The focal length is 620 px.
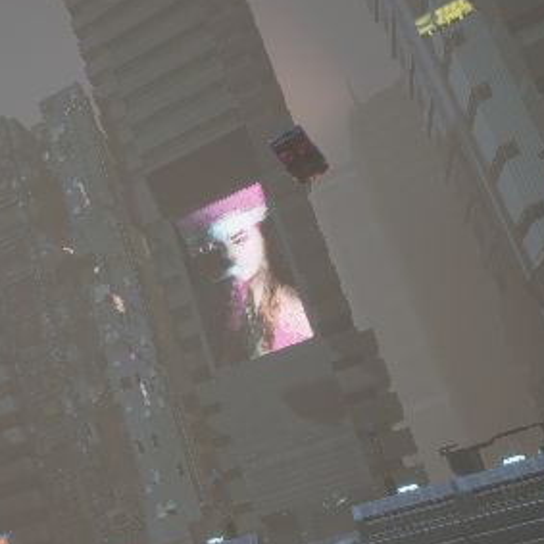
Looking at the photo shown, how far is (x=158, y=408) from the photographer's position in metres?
52.4

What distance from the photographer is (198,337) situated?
56072mm

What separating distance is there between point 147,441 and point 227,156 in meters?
25.1

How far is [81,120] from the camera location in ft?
208

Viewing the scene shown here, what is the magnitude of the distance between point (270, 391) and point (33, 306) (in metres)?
23.9

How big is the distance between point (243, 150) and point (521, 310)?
3464 centimetres

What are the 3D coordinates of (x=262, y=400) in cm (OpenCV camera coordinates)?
(-84, 1044, 4976)

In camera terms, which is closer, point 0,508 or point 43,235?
point 0,508

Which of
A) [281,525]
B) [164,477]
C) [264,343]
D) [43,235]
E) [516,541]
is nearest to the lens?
[516,541]

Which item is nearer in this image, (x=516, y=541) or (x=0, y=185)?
(x=516, y=541)

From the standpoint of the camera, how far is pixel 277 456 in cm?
4807

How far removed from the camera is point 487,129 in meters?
64.0

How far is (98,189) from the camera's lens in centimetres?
6050

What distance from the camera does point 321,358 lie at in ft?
164

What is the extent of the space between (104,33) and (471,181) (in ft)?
131

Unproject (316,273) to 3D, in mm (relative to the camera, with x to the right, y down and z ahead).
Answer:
(3346, 537, 55657)

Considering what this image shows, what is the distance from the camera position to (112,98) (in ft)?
216

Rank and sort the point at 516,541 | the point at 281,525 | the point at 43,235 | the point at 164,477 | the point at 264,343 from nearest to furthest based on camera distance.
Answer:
1. the point at 516,541
2. the point at 281,525
3. the point at 164,477
4. the point at 43,235
5. the point at 264,343

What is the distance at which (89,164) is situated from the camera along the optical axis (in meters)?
61.6

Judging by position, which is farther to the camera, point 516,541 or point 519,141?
point 519,141

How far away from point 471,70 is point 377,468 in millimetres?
37016

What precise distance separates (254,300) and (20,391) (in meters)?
29.1

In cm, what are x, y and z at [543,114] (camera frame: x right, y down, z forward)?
(2100, -1177, 6010)
